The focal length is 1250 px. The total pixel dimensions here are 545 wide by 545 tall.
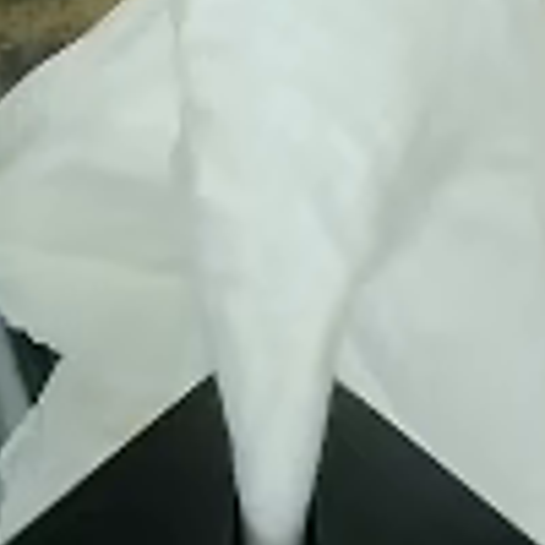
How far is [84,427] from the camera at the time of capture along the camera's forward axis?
2.093 feet

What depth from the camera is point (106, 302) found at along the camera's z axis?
2.167ft

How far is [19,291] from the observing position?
0.692m

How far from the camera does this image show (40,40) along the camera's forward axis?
0.878 m

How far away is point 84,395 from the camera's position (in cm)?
65.1

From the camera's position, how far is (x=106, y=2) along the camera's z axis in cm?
89.7
